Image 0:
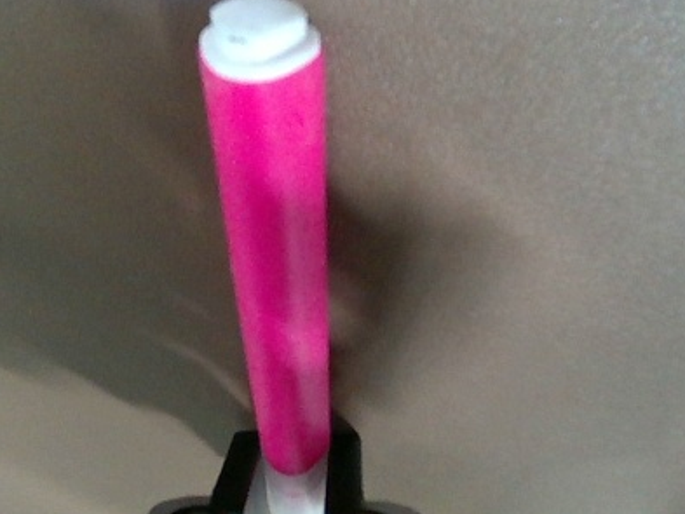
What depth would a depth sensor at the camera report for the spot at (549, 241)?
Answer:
about 0.109m
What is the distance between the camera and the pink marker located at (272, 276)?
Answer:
about 0.094m
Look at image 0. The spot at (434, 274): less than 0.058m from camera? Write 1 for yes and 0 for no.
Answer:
0
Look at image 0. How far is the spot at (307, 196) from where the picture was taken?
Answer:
about 0.086m
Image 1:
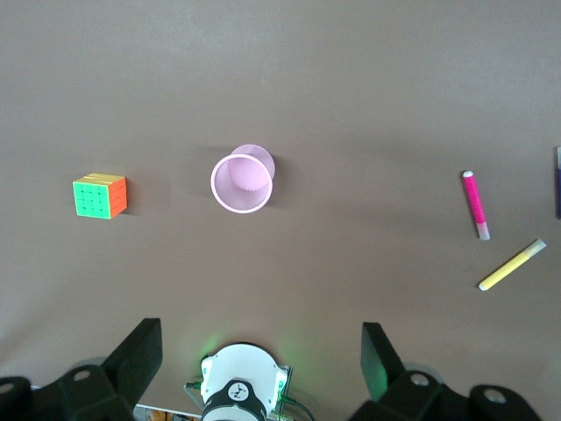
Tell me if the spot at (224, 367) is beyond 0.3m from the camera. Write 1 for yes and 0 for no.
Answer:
1
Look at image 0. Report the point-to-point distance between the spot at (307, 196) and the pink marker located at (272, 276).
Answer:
about 0.014m
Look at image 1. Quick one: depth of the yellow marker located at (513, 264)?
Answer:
about 0.609m
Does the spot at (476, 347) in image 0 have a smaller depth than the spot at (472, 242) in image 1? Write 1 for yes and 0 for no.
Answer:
1
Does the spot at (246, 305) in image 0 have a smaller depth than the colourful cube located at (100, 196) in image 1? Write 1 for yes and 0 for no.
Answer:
1
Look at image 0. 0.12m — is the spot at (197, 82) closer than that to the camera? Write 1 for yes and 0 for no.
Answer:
1
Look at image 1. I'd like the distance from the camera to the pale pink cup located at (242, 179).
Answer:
about 0.586m
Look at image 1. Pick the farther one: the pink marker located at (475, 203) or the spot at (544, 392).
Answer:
the spot at (544, 392)
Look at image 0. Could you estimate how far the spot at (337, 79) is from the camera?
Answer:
about 0.093m
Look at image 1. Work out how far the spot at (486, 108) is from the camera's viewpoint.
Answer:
about 0.525m
